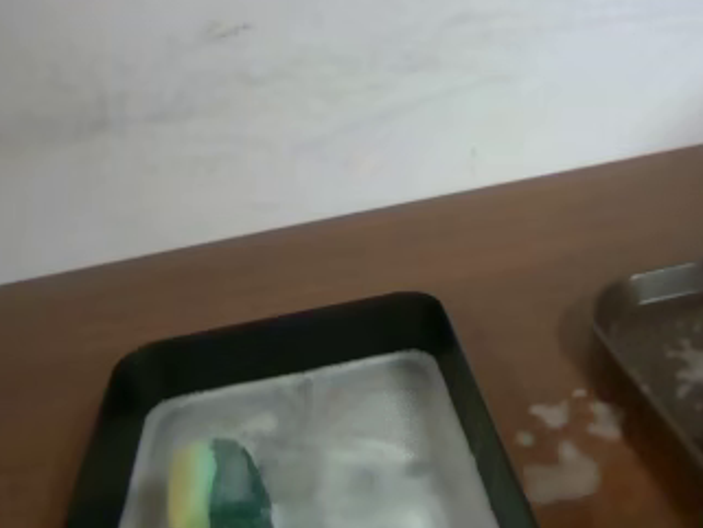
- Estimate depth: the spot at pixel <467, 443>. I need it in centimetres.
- About 34.5 centimetres
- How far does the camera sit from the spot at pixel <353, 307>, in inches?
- About 16.3 inches
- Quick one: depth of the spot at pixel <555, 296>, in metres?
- About 0.460 metres
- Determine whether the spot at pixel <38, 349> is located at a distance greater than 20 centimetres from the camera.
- Yes
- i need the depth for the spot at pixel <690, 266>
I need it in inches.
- About 17.1 inches
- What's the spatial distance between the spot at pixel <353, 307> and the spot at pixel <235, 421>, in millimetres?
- About 93 millimetres
